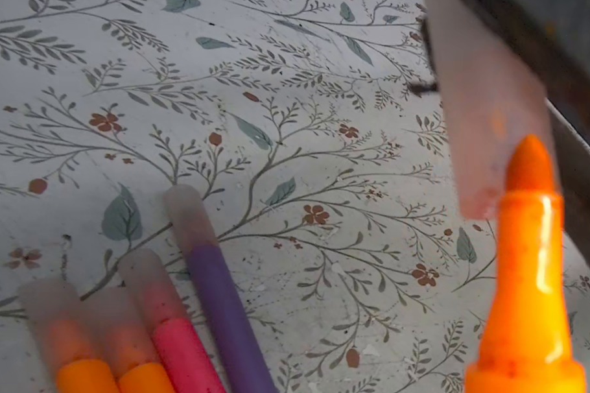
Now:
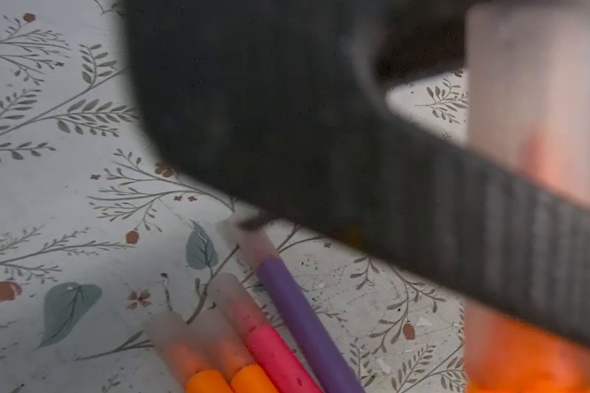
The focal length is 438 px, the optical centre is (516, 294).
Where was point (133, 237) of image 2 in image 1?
[39, 185]
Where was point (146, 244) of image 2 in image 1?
[53, 197]
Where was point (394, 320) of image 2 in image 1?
[338, 342]
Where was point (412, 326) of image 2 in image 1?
[358, 353]
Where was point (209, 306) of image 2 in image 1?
[115, 284]
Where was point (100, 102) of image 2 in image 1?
[42, 34]
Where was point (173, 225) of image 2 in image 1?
[95, 184]
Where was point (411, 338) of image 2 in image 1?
[354, 365]
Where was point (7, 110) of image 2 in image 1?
out of view
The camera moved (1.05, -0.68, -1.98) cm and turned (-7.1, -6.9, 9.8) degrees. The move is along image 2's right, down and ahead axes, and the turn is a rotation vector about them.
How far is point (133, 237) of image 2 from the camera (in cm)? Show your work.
Match in image 1: (39, 185)
Lens distortion: small, but non-square pixels can throw off triangulation
Depth by eye ~ 23.3 cm
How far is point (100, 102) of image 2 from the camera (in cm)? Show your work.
Match in image 1: (42, 34)
Lens distortion: small, but non-square pixels can throw off triangulation
Depth by eye ~ 26.7 cm
